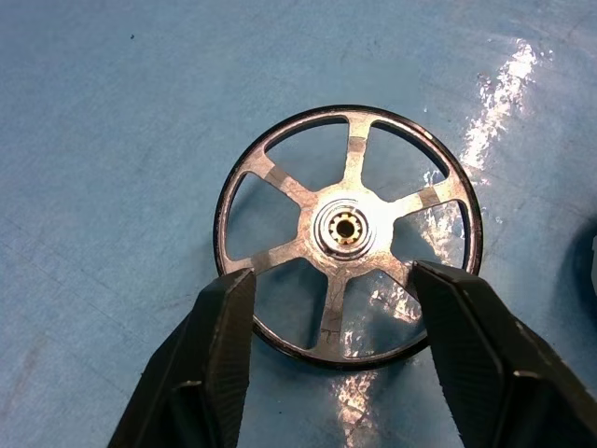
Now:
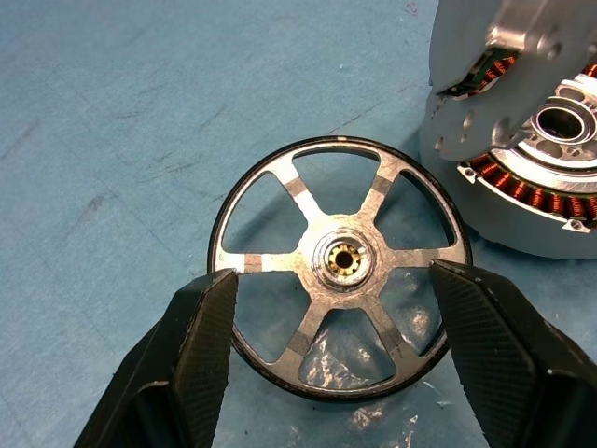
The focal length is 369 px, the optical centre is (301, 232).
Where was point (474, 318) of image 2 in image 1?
on the gripper
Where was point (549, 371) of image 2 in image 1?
on the gripper
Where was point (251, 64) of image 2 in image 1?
hidden
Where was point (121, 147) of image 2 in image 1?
hidden
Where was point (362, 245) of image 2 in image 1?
moved
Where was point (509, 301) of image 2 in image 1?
on the gripper
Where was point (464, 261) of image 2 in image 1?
on the gripper
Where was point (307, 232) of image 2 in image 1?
moved
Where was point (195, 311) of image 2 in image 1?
on the gripper
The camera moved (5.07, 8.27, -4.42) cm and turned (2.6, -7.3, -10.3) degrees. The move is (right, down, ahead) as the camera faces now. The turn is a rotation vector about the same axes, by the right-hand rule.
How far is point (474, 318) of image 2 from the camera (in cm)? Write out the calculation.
In image 1: it moves with the camera, so can't triangulate
Depth: about 8.0 cm
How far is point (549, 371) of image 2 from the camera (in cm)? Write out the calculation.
In image 1: it moves with the camera, so can't triangulate
Depth: about 5.9 cm
